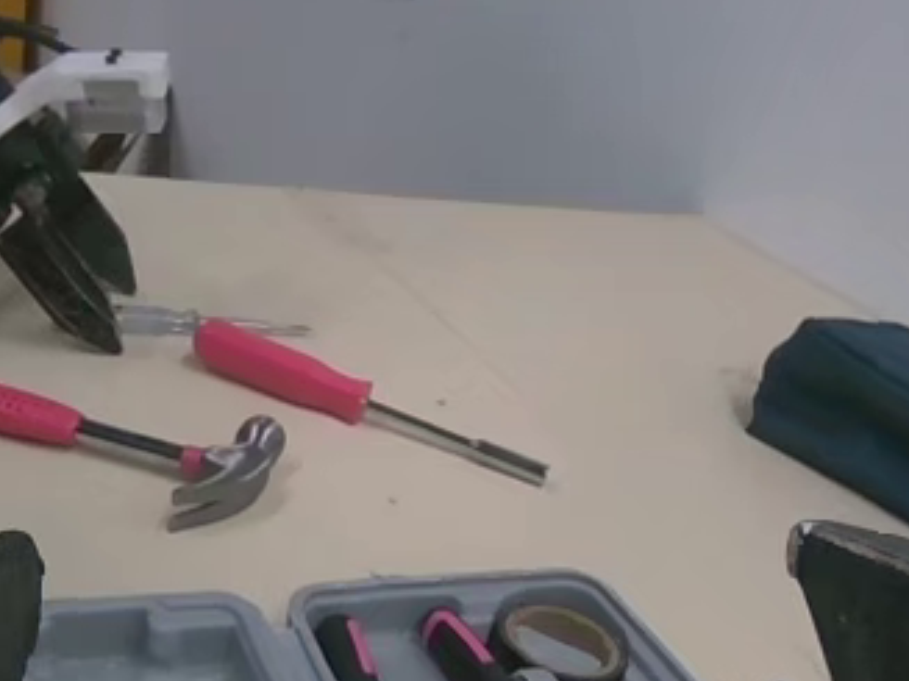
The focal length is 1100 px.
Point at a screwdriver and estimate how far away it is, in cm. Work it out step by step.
Pixel: (229, 348)
Opposite edges: (194, 336), (545, 477)
Size in pixels = sqrt((545 - 194)**2 + (477 - 336)**2) = 378 px
Physical size ~ 17.1 cm
Depth = focal length * physical size / size in pixels = 1100 * 17.1 / 378 = 49.8 cm
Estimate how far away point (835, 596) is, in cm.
9.5
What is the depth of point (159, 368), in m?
0.498
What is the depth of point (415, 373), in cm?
55.9
